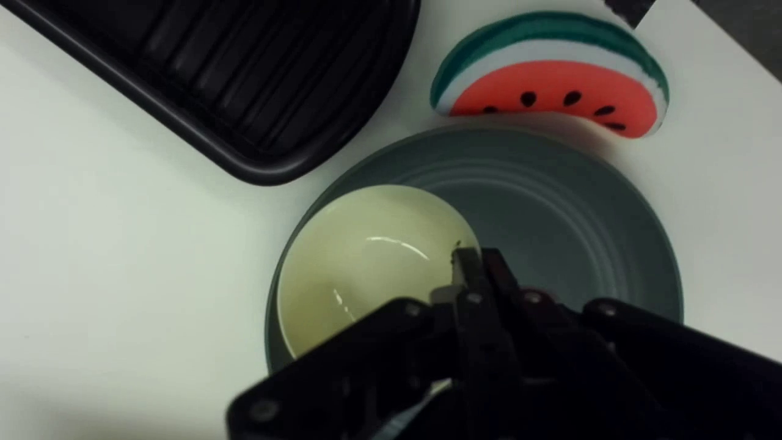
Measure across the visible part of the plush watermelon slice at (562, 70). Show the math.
True size ≈ 12.0 cm
Edge pixels: (447, 56), (667, 83)
Size in pixels = √((667 − 447)² + (83 − 56)²) = 222 px
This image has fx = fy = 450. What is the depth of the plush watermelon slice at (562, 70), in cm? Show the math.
Depth = focal length × true size / size in pixels = 450 × 12.0 / 222 = 24.3 cm
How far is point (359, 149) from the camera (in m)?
0.281
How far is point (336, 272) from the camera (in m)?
0.198
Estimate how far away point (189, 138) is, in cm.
25.3
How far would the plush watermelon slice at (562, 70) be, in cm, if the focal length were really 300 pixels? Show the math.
Depth = focal length × true size / size in pixels = 300 × 12.0 / 222 = 16.2 cm
